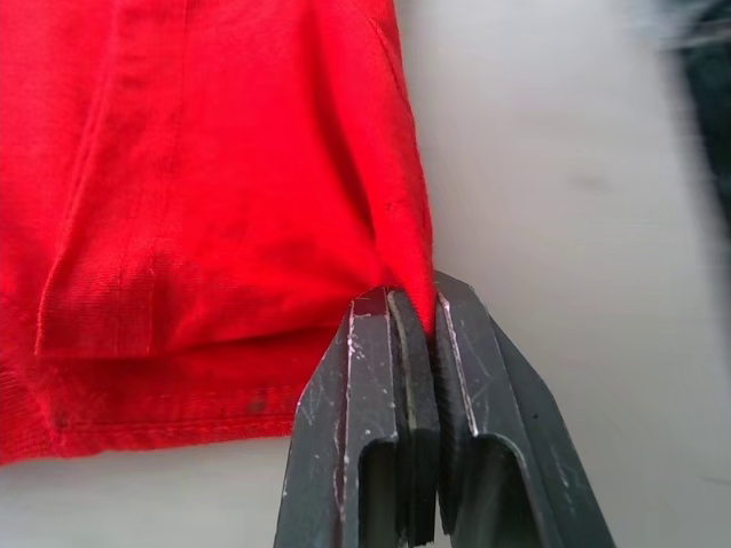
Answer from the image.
In this photo, of the fabric pinched at pixel (418, 281) and point (323, 195), the more distant one is point (323, 195).
Point (282, 116) has a depth from the camera of 117 millimetres.
From where the picture was taken, point (241, 307) is about 97 millimetres away.
The estimated distance from the fabric pinched at pixel (418, 281) to point (358, 60) is 58 millimetres.
In the real scene, point (405, 261) and point (282, 116) are separated by 61 millimetres, point to point.
